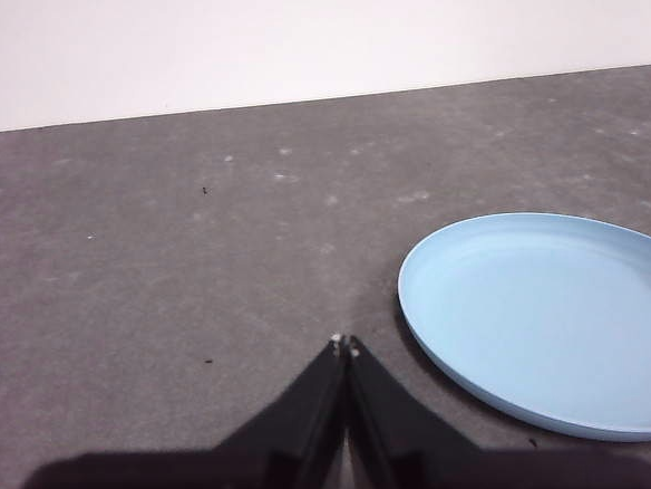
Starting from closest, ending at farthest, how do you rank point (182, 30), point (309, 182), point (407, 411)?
point (407, 411), point (309, 182), point (182, 30)

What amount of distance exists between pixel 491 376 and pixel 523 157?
0.346 metres

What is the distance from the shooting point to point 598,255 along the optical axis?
1.206 feet

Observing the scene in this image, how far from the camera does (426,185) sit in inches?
19.96

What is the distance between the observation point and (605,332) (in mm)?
304

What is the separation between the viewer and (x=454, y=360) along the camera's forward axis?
29.3cm

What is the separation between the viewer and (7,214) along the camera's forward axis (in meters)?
0.488

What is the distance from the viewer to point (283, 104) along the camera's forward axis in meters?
0.764

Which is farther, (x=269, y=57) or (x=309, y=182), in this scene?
(x=269, y=57)

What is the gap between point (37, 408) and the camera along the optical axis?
283 mm

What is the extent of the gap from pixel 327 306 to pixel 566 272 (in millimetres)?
174

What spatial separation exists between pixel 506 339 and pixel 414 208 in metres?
0.189

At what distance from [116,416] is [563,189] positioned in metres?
0.427

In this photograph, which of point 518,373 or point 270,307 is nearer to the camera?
point 518,373

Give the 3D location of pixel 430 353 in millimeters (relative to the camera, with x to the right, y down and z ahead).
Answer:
(59, 61, 280)

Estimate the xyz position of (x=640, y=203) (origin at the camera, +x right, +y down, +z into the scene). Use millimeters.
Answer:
(286, -37, 453)

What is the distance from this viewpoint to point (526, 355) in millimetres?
293

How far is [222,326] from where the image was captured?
0.334 m

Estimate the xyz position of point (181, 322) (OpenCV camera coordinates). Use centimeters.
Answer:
(-9.6, 5.2, 34.1)

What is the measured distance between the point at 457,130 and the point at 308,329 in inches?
16.26

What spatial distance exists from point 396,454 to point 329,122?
64.8cm

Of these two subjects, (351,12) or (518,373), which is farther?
(351,12)

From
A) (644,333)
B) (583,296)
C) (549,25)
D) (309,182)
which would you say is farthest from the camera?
(549,25)
